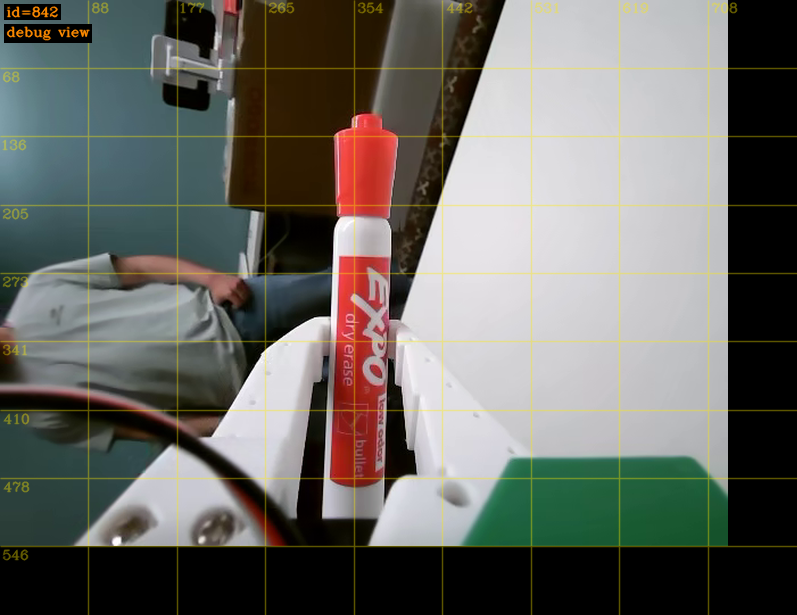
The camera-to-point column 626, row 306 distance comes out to 23.5 cm.
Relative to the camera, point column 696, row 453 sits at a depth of 19.7 cm.
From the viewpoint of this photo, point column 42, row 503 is 265.1 cm away.
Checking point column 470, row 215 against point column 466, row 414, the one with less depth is point column 466, row 414.
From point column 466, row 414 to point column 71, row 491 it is 364.4 cm.
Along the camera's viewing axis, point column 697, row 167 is 20.1 cm out.
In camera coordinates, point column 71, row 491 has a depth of 272.5 cm.
